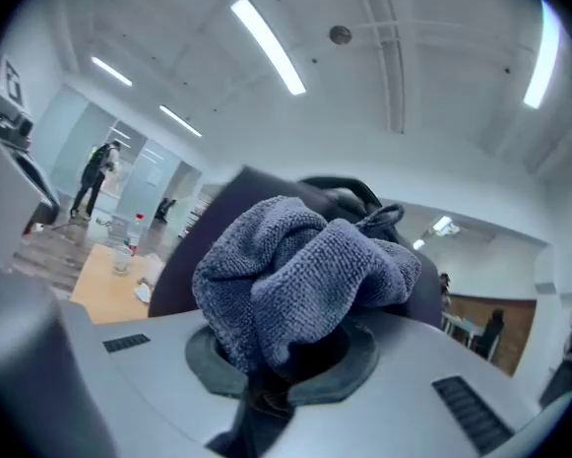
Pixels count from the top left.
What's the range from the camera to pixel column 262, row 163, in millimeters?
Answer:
3284 mm
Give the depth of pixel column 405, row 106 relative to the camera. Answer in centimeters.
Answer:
139.1 cm
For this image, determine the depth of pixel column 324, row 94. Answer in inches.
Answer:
76.2 in
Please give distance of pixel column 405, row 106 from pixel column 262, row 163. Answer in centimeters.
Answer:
297.6 cm
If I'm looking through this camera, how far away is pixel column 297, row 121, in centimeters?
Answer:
276.4 cm
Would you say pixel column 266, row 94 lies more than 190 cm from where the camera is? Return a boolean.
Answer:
True
